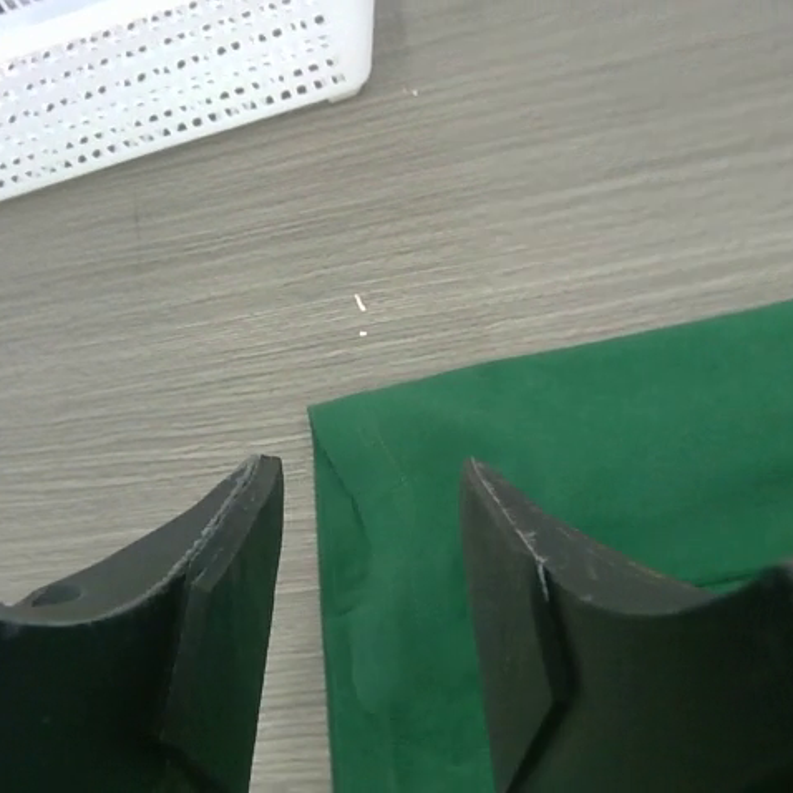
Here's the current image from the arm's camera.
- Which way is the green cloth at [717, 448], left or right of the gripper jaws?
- right
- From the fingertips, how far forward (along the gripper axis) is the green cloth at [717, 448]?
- 5.8 cm
